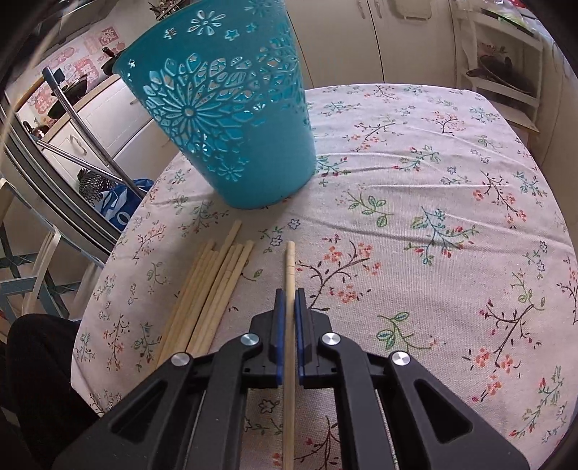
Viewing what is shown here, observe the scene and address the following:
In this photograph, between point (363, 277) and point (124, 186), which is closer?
point (363, 277)

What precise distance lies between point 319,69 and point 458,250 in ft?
3.740

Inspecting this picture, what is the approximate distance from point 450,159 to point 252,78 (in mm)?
172

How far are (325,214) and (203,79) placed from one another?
4.74 inches

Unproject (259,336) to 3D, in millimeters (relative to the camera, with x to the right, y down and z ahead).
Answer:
(-12, 36, 80)

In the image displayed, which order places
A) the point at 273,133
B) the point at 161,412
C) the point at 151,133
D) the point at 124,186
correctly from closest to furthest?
1. the point at 161,412
2. the point at 273,133
3. the point at 124,186
4. the point at 151,133

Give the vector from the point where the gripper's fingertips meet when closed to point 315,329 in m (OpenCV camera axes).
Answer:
(0.009, -0.001, -0.042)

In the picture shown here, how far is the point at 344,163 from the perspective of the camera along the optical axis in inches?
7.23

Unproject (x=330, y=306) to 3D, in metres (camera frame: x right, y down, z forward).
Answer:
(0.023, 0.036, 0.122)

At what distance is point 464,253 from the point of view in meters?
0.108

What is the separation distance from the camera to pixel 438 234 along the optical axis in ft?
0.398

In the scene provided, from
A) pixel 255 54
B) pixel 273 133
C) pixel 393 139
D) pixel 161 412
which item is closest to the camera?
pixel 161 412

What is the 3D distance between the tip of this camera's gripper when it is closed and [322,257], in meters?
0.035

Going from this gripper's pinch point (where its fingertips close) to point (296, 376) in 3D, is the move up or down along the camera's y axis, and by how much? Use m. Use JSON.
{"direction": "down", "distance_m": 0.036}

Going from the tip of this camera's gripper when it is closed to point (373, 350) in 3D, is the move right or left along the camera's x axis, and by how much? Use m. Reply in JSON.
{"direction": "right", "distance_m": 0.042}

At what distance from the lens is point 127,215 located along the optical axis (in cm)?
57.5

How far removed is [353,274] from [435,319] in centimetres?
5.6

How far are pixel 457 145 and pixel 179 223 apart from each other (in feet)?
0.954

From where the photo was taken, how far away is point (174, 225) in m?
0.209

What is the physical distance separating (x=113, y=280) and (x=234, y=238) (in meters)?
0.168

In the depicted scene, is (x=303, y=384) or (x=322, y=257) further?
(x=322, y=257)

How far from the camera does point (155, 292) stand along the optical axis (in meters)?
0.167

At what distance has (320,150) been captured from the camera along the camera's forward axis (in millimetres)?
205

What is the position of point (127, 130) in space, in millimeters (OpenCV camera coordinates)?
(-832, -569, 799)

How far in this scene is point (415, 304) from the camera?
0.343 ft

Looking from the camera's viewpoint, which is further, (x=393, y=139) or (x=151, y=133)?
(x=151, y=133)

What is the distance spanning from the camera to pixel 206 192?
22.2 cm
